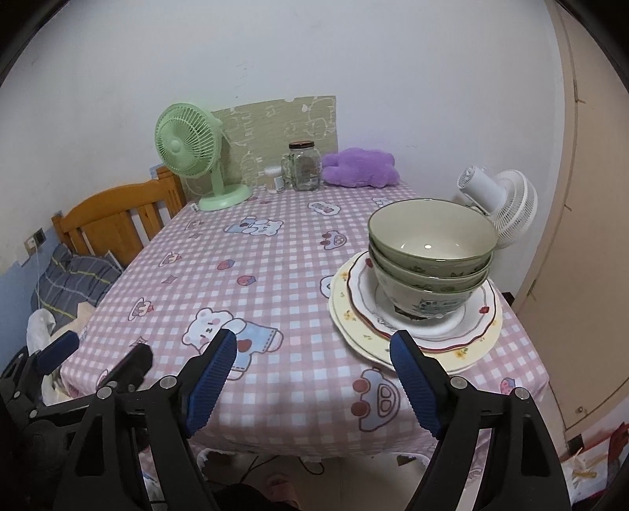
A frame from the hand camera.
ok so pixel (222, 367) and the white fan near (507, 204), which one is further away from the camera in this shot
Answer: the white fan near (507, 204)
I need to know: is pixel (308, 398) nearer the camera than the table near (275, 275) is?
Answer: yes
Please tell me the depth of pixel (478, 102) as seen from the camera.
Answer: 0.54m
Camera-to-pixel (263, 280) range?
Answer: 0.36m
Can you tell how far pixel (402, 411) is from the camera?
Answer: 0.19m
